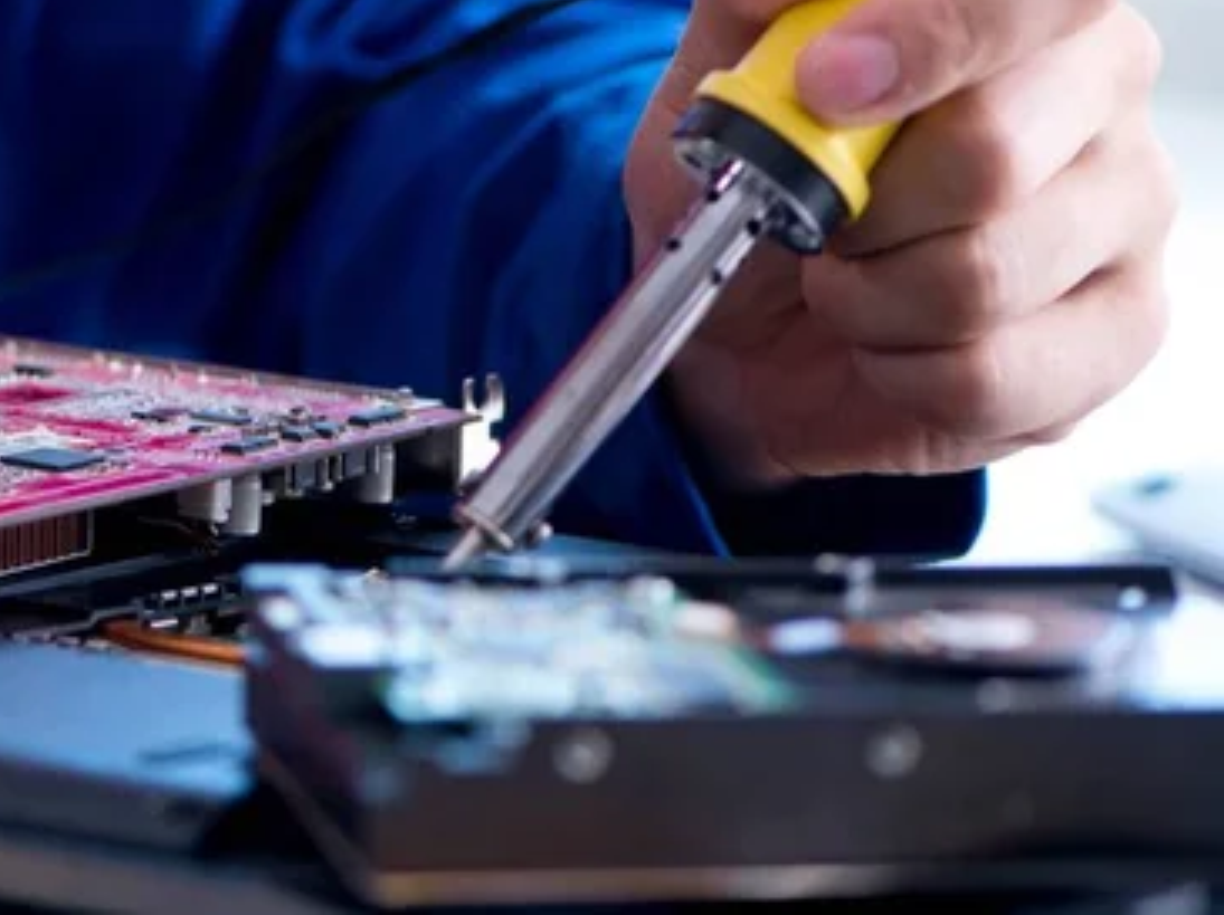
> How distant is the spot at pixel x=954, y=253 from the electronic component seen at x=85, y=447? Reply in plain English.
Roughly 153 mm in a straight line.
> From this vantage point, how far off is the soldering iron metal shaft? Reply in plain English.
605 mm from the camera.
> How much distance separates the camera from the spot at pixel x=1088, y=192? Reply in plain English.
Looks like 705 mm.
> Next, the distance between the spot at pixel x=1088, y=192 and the soldering iron metal shaft seen at x=615, y=367. Reply in plain English.
Estimated: 139 mm.
> the camera and the electronic component seen at x=85, y=447 less than 420 mm apart?
no
> camera to the spot at pixel x=618, y=363 distance pls
Reply in plain English.
Roughly 606 mm from the viewpoint.
> Which has the larger depth value, the spot at pixel x=954, y=253 or the spot at pixel x=1014, y=678? Reply in plain English.
the spot at pixel x=954, y=253
